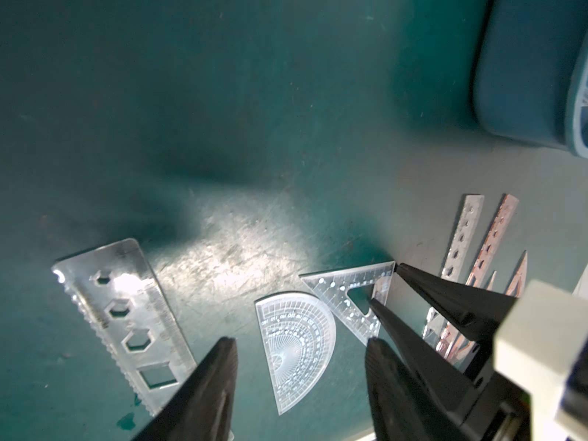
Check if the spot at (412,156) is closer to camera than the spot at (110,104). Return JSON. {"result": false}
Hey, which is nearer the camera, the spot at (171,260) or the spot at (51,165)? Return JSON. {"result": "spot at (51,165)"}
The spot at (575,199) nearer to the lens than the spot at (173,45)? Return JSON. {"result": false}
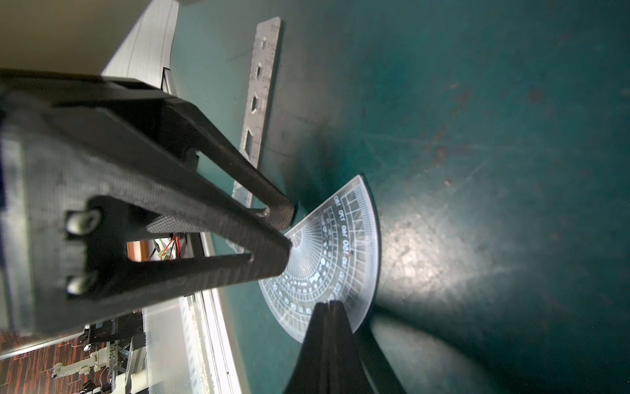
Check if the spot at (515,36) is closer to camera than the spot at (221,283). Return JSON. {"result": true}
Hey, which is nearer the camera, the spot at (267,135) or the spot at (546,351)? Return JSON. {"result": "spot at (546,351)"}
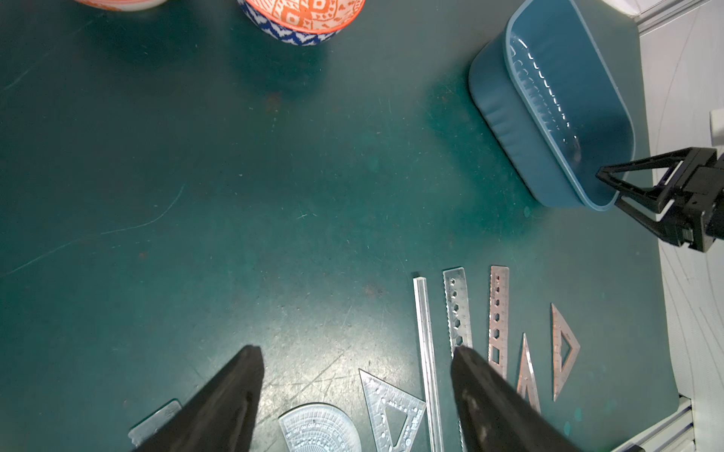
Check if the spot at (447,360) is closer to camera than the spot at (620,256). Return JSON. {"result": true}
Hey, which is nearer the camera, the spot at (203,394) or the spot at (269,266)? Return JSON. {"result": "spot at (203,394)"}
